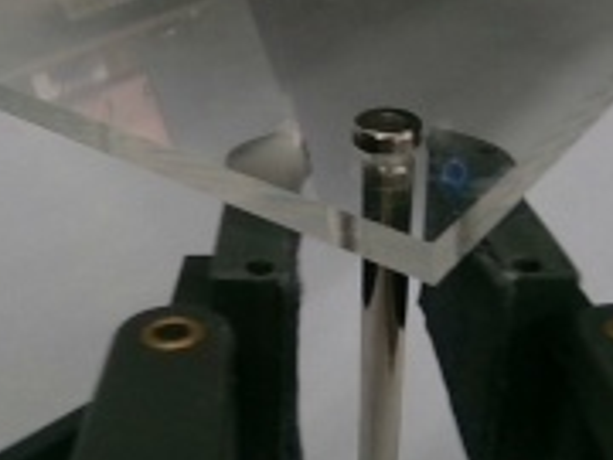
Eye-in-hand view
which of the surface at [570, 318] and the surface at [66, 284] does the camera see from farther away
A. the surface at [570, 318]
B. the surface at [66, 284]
B. the surface at [66, 284]
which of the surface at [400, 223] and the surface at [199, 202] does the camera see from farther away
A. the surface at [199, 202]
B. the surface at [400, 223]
A. the surface at [199, 202]
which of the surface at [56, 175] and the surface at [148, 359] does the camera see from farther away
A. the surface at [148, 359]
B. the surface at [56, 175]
B. the surface at [56, 175]
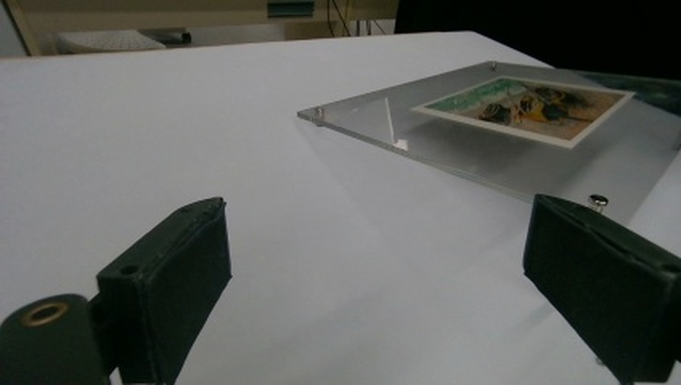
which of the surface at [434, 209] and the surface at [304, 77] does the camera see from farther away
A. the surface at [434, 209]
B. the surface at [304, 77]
B. the surface at [304, 77]
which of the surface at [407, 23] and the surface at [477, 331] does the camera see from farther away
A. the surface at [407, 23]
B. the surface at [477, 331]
A. the surface at [407, 23]
